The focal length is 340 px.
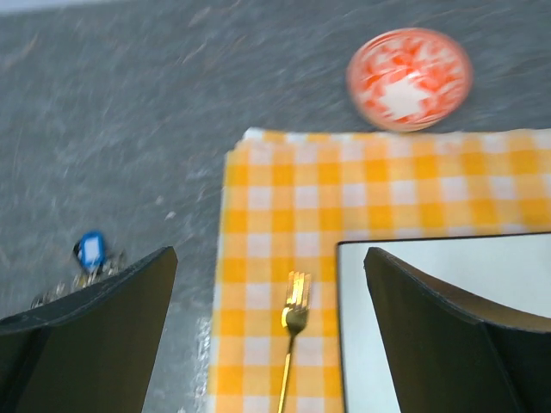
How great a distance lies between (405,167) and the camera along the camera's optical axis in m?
0.36

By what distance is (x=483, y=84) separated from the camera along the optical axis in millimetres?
379

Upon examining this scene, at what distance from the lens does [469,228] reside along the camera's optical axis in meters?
0.33

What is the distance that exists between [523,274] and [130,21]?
1.918 feet

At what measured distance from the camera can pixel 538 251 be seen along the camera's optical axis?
300mm

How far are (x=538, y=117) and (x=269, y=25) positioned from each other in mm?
339

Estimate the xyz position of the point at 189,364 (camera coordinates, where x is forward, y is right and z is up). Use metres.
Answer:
(0.336, -0.084, -0.158)

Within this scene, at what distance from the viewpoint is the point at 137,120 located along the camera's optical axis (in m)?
0.44

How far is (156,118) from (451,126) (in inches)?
13.98

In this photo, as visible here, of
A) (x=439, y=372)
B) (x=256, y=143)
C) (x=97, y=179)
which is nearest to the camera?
(x=439, y=372)

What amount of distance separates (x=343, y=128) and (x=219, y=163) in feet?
0.50

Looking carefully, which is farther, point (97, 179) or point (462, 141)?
point (97, 179)

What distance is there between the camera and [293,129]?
1.305ft

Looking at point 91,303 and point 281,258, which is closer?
point 91,303

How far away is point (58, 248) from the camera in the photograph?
399 millimetres

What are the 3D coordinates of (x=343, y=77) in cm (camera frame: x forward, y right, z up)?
(41.0, 8.5, 15.9)

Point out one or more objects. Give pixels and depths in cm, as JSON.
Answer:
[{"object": "white plate", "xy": [491, 268], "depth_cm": 30.4}, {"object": "red-and-white bowl", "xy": [411, 77], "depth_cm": 37.0}, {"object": "fork", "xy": [294, 314], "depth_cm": 33.0}]

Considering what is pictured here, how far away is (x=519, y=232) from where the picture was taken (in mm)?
320
